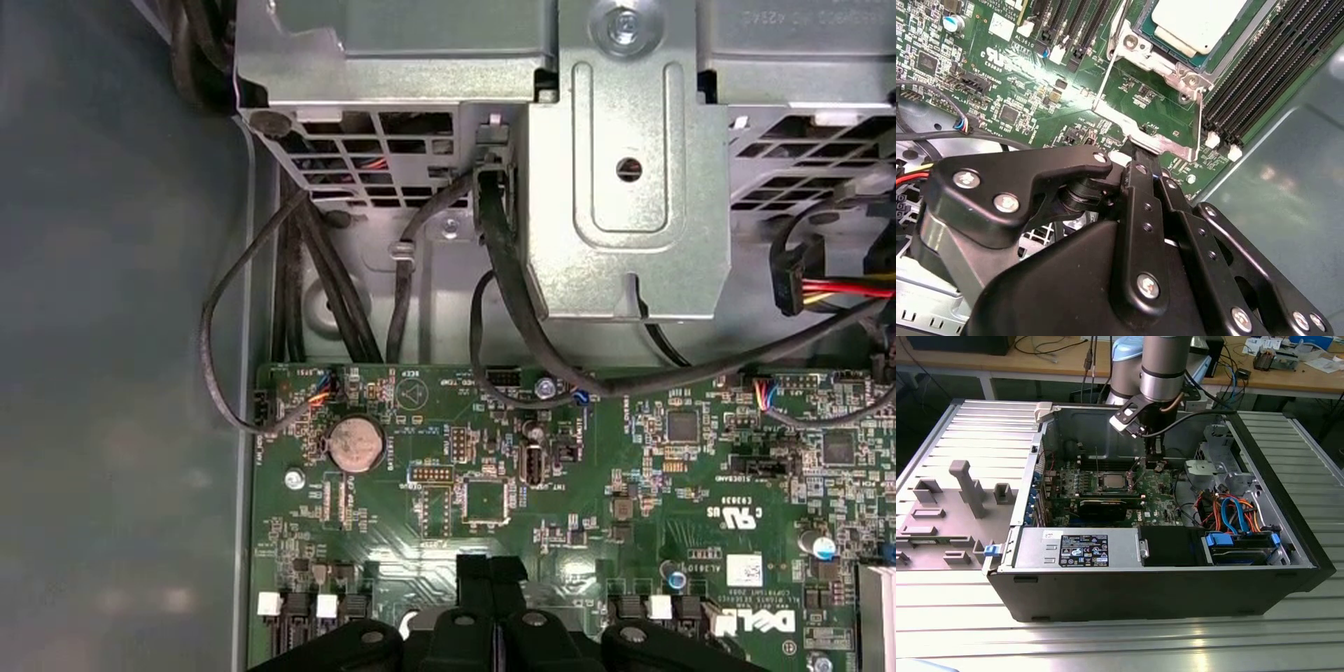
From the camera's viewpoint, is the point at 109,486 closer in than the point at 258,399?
Yes

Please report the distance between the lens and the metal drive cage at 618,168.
Relative to the camera, the metal drive cage at 618,168 sits at a depth of 132 mm.

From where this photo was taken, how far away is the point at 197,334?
The depth of the point at 197,334 is 172 mm.

